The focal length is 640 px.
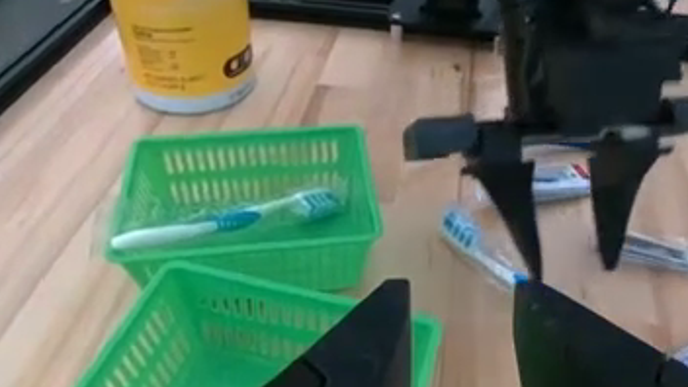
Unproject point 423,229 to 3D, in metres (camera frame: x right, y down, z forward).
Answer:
(0.057, 0.026, 0.443)

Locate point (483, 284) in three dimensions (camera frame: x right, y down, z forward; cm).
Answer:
(9.1, 5.9, 40.4)

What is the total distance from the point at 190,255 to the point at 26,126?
0.279 meters

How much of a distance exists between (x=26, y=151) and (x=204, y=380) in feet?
0.896

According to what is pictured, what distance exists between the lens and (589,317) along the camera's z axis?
3.33 inches

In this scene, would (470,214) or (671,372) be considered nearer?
(671,372)

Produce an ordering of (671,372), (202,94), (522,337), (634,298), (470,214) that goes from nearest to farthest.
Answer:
(671,372), (522,337), (634,298), (470,214), (202,94)

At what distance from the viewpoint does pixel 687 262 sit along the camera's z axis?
40.2 centimetres

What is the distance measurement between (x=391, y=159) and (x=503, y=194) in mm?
166

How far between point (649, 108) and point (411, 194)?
0.680 feet

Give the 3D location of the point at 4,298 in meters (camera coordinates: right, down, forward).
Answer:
(-0.206, 0.064, 0.408)

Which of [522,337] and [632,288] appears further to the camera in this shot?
[632,288]

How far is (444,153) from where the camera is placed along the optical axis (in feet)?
1.102

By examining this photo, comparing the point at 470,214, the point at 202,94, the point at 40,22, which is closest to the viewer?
the point at 470,214

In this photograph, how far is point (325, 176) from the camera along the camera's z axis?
420mm

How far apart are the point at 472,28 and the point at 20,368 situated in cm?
48.5

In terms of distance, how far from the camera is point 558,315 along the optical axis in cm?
8.6

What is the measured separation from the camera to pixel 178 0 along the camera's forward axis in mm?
490

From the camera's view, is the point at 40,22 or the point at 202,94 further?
the point at 40,22

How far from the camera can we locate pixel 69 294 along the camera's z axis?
409mm

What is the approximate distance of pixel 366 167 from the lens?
385 mm

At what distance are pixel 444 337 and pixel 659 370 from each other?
12.41 inches

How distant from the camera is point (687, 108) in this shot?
339 millimetres
